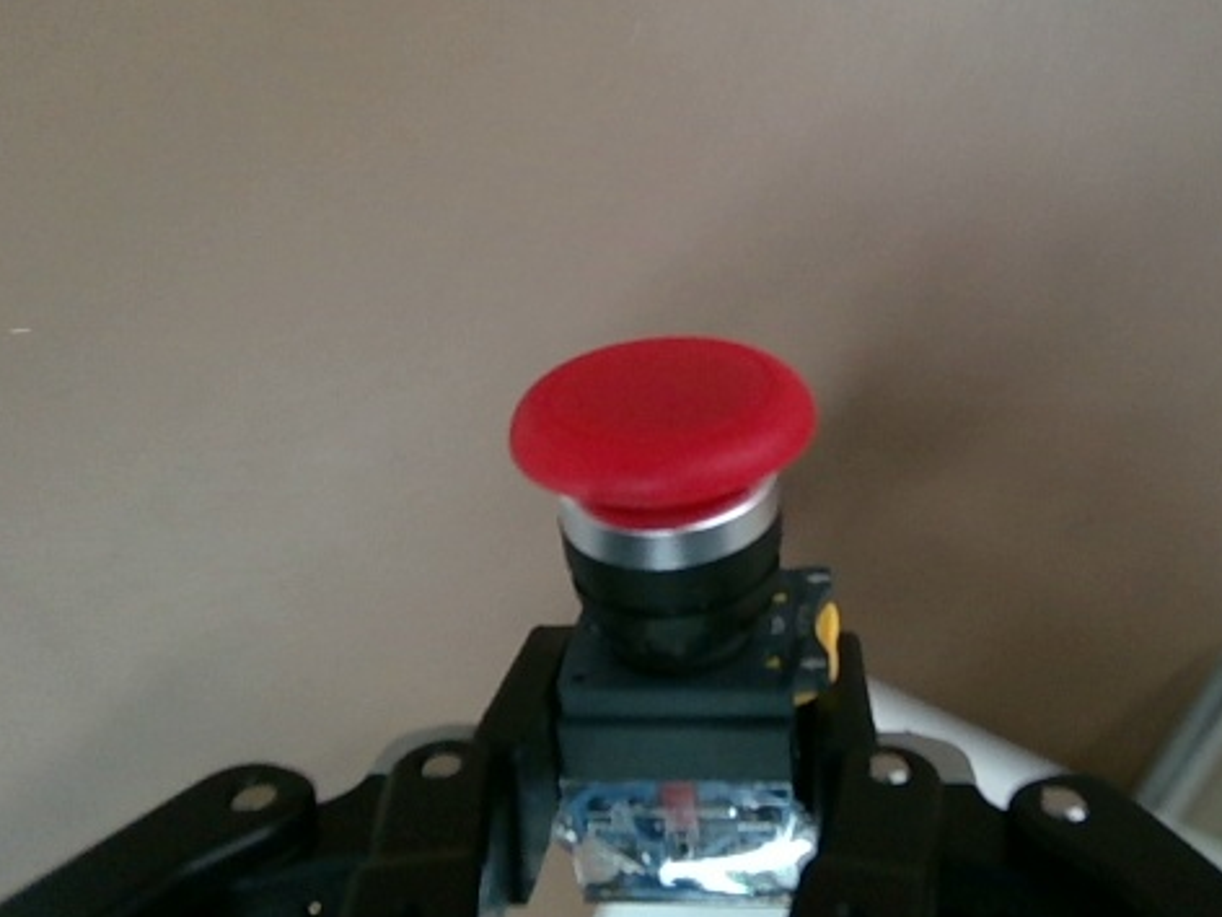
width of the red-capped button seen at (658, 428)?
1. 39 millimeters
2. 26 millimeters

1

